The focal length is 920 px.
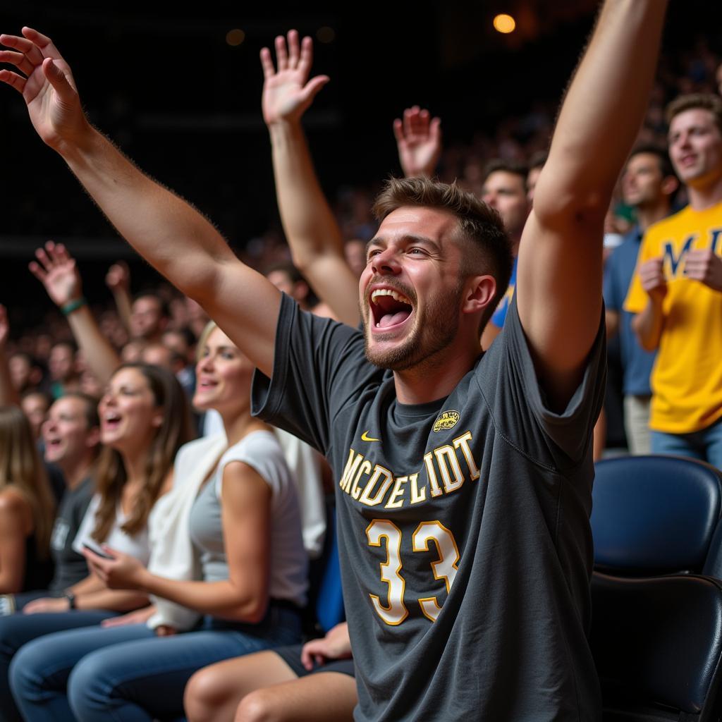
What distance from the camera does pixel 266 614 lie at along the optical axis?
2.45 meters

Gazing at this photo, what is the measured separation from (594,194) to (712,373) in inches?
65.8

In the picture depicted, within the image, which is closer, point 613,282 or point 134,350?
point 613,282

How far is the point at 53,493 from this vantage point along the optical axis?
4137mm

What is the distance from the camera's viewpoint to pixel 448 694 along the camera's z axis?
56.9 inches

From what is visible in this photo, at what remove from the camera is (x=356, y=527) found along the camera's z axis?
164 cm

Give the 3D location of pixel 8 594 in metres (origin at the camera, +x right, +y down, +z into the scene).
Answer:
(-1.38, 0.91, 3.59)

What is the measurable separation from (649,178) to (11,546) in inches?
116

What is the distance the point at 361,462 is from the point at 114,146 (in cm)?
82

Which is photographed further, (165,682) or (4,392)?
(4,392)

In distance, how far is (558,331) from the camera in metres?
1.32

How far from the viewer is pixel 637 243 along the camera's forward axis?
352 centimetres

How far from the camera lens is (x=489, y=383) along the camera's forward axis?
1.49 meters

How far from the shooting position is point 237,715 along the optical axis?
190cm

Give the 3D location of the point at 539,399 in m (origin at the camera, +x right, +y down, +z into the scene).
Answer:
(0.26, 0.06, 1.34)

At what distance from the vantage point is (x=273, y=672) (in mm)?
2186

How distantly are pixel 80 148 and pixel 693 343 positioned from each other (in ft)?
6.24

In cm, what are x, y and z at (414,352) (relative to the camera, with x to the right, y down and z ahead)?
(9, -1, 161)

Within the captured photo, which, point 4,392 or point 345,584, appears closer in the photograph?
point 345,584

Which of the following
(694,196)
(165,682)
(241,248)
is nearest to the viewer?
(165,682)

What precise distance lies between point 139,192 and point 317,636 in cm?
135

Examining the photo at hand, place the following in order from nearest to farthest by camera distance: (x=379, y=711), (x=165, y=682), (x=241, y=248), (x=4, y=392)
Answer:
(x=379, y=711)
(x=165, y=682)
(x=4, y=392)
(x=241, y=248)

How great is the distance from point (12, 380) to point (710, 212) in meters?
3.15
